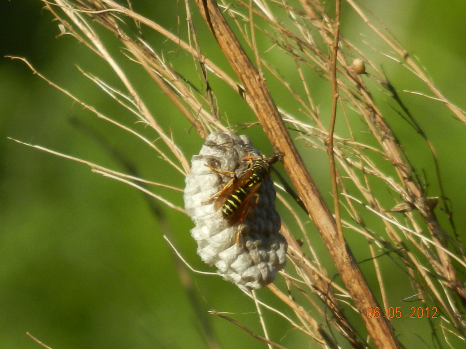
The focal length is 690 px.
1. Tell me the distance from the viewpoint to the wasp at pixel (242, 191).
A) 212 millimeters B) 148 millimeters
B
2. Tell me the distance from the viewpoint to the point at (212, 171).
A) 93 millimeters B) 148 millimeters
B
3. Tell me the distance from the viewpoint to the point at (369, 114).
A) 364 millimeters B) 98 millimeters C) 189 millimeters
C
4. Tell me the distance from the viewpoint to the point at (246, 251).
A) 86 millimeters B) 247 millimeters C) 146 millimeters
C
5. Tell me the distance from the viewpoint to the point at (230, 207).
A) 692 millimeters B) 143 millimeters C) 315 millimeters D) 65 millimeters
B
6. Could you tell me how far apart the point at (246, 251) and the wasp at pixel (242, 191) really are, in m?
0.013 meters
